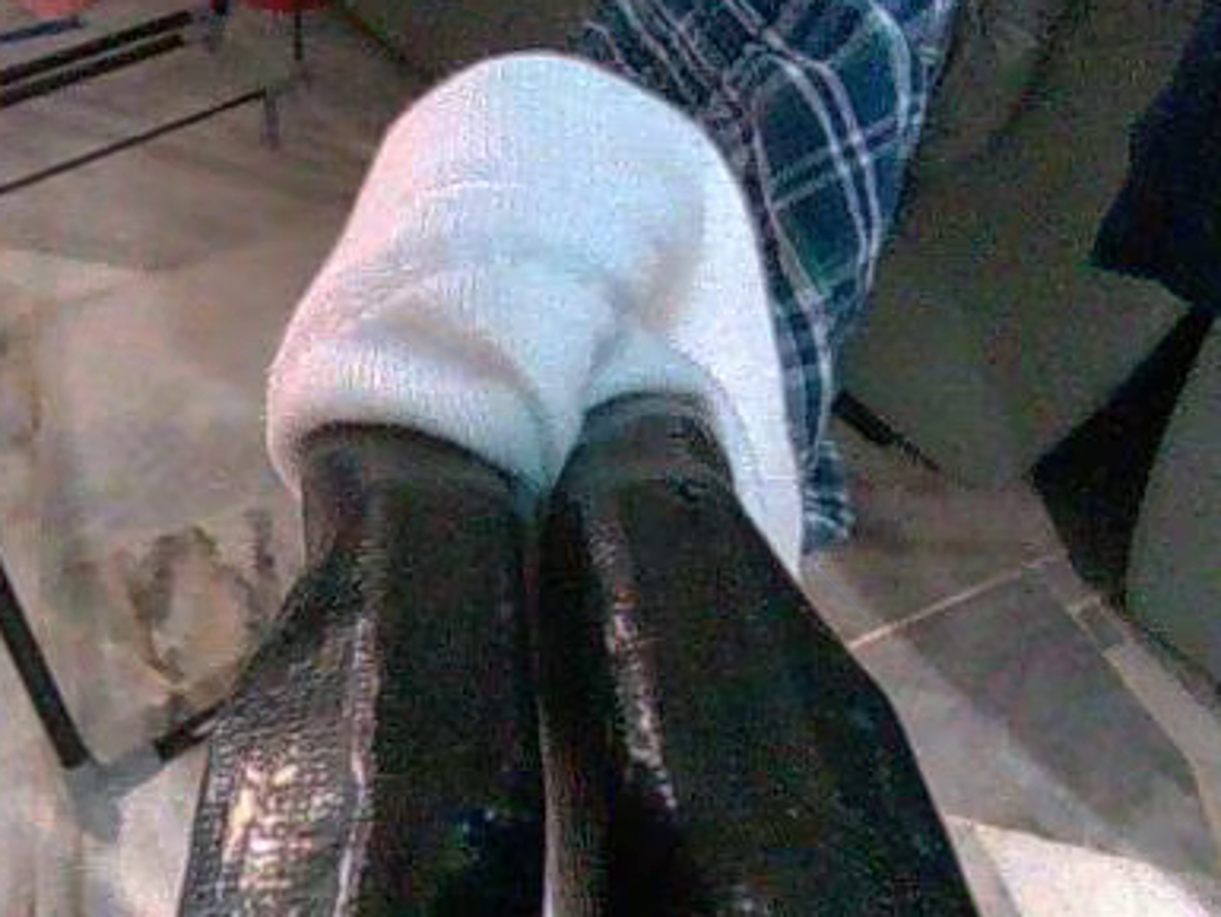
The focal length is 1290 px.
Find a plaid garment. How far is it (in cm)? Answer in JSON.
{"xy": [781, 14], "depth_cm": 28.1}
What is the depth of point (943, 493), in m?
0.976
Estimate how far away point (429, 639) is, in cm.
6.4
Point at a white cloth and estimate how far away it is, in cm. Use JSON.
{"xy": [543, 261], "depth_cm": 9.0}
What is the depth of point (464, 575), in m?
0.068
